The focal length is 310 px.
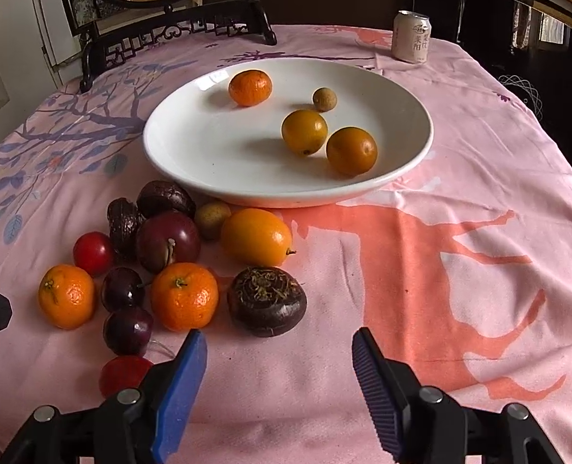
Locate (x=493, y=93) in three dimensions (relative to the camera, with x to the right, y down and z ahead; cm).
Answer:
(29.9, -20.7, 34.8)

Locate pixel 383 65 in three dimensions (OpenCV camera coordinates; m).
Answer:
(0.149, -0.259, 0.417)

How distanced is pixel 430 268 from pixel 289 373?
0.106 m

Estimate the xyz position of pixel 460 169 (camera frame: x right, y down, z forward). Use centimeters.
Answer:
(15.4, -5.8, 24.2)

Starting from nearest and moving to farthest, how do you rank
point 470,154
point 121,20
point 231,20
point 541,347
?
point 541,347 → point 470,154 → point 231,20 → point 121,20

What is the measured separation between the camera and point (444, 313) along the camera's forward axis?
0.520ft

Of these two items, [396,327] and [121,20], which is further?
[121,20]

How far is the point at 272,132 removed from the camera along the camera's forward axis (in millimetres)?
276

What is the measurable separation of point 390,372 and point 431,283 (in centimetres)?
10.7

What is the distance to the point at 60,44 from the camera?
101.1cm

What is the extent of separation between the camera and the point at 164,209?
18.6 cm

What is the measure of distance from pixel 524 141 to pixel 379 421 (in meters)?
0.360

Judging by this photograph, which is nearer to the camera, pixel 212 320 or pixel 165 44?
pixel 212 320

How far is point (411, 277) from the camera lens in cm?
17.6

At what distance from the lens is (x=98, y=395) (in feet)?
0.428

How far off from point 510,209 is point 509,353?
0.126 meters

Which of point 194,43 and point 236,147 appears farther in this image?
point 194,43

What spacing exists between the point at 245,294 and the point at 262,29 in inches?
23.48

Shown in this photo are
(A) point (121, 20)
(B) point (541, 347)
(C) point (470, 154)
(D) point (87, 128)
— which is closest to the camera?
(B) point (541, 347)

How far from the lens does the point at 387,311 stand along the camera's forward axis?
0.537 ft

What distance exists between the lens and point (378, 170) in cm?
22.4

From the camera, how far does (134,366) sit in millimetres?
125

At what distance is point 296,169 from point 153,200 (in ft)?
0.356
